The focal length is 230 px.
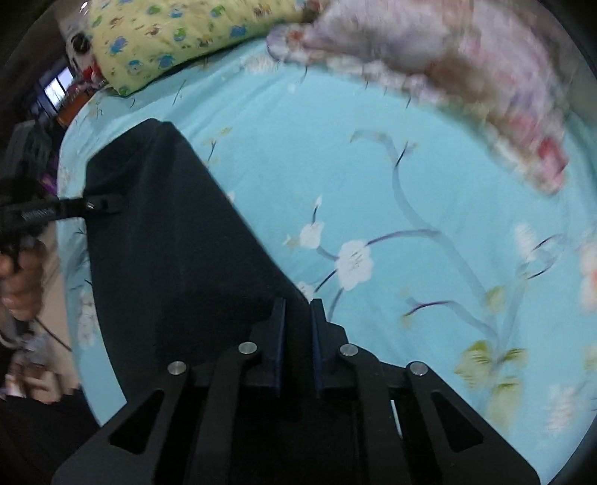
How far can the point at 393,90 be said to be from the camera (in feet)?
0.668

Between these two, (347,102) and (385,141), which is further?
(347,102)

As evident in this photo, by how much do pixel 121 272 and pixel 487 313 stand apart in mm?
270

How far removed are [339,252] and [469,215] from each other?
0.108 meters

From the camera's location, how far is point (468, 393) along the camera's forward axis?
0.301 ft

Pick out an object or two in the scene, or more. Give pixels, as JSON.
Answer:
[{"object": "pink floral pillow", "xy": [448, 63]}, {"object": "yellow pillow", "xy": [179, 41]}]

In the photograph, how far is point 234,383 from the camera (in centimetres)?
6.1

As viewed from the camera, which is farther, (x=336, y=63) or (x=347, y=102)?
(x=336, y=63)

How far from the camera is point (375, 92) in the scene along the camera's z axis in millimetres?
207

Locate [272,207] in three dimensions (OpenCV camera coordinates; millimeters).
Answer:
(-18, -28, 168)

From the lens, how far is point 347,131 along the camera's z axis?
0.188 metres

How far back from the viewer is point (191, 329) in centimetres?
12.3

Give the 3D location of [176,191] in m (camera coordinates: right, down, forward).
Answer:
(-0.099, -0.045, 0.167)

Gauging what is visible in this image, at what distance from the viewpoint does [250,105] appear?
0.232 meters

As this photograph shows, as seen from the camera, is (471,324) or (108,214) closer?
(471,324)

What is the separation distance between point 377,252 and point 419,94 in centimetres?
20.3

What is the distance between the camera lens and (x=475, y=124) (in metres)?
0.163

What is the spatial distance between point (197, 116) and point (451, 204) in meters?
0.295
